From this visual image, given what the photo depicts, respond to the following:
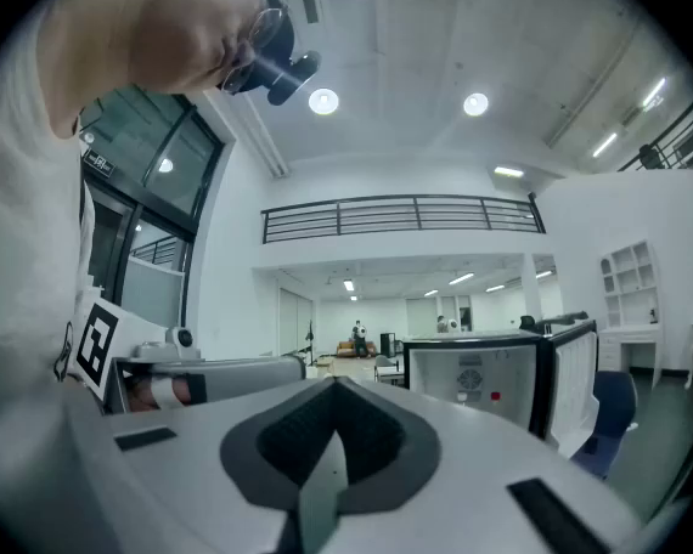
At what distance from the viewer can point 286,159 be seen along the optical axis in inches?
148.76

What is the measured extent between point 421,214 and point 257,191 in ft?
11.09

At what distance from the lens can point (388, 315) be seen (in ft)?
23.49

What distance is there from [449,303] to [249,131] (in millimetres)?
8253

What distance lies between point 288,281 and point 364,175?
330.8 centimetres

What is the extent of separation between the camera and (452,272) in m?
4.42

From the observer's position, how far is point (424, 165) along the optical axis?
3725 millimetres

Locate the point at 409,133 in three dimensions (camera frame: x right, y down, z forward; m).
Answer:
(1.337, -3.077, 3.268)

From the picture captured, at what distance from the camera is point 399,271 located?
4.39 m

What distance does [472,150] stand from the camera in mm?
3500

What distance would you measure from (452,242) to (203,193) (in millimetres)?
4276

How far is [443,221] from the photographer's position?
3.31 m

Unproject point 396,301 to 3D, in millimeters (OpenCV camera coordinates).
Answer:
(2062, 1008, 7283)

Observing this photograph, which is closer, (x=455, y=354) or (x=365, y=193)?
(x=455, y=354)

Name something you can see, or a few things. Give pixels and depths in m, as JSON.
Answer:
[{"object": "fridge", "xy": [483, 374], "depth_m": 0.553}]

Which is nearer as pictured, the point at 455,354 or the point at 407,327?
the point at 455,354

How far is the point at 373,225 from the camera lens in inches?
134.24

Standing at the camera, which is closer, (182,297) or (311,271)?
(182,297)
